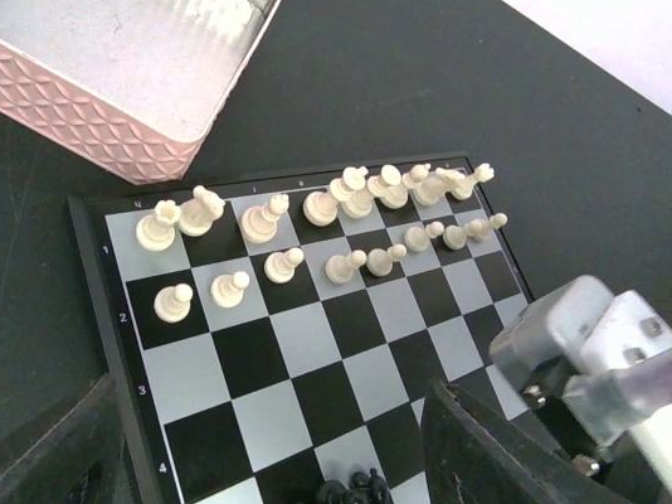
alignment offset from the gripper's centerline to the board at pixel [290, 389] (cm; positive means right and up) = (0.7, -9.2)
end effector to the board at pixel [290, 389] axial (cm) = 10.6
